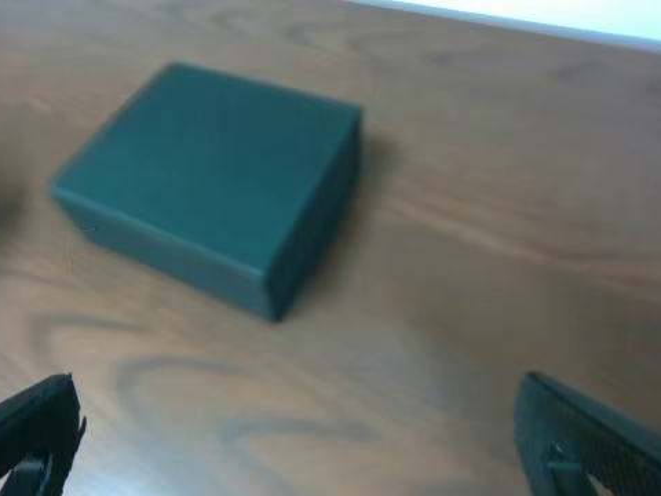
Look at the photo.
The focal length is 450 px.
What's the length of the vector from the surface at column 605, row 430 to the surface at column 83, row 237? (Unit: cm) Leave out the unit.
44.5

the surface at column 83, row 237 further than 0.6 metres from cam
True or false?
False.

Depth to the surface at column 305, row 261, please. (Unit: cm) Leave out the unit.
36.8

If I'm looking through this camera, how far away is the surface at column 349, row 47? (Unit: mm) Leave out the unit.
561

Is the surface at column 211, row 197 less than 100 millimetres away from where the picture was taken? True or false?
False.

